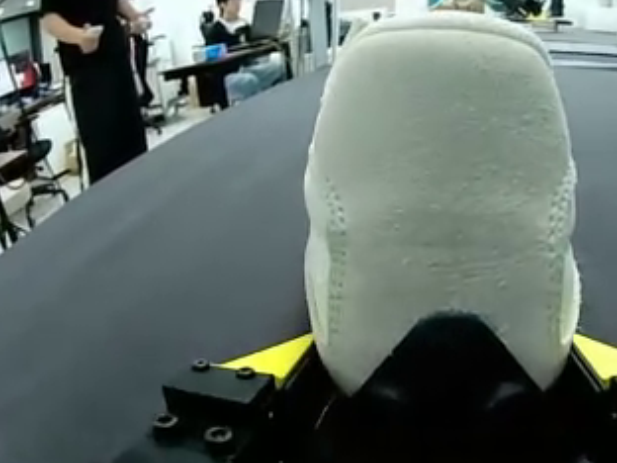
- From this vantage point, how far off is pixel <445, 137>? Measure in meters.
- Depth: 0.068 m.
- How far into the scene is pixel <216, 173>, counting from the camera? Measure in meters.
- Roughly 0.374 m.
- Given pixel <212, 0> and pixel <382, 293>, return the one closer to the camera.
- That's pixel <382, 293>.
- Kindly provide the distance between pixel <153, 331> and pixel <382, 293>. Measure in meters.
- ~0.155 m
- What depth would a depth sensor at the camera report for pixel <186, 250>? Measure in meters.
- Maybe 0.258 m.
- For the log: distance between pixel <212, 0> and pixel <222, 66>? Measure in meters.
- roughly 4.113 m
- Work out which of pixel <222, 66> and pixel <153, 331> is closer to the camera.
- Pixel <153, 331> is nearer the lens.
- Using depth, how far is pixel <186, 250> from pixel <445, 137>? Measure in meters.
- Estimated: 0.217 m.
